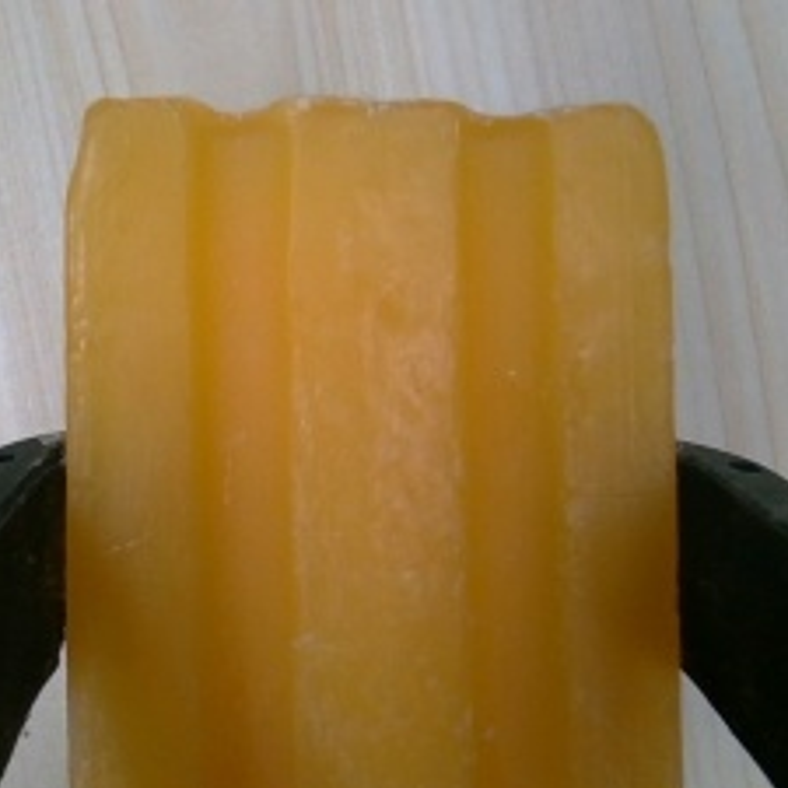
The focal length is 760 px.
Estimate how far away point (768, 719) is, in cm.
7.4
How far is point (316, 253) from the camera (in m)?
0.077
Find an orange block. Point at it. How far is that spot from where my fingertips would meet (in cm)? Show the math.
Where the fingertips would meet: at (342, 464), depth ≈ 11.2 cm
Orange block: at (372, 656), depth ≈ 7.6 cm
Forward = object depth − fingertip depth = 7.6 − 11.2 = -3.6 cm
Right of the fingertips ≈ 0.0 cm
Down from the fingertips ≈ 1.7 cm
Straight-line distance = √(forward² + right² + down²) = √((-3.6)² + 0.0² + 1.7²) = 4.0 cm
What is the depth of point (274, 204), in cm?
7.8
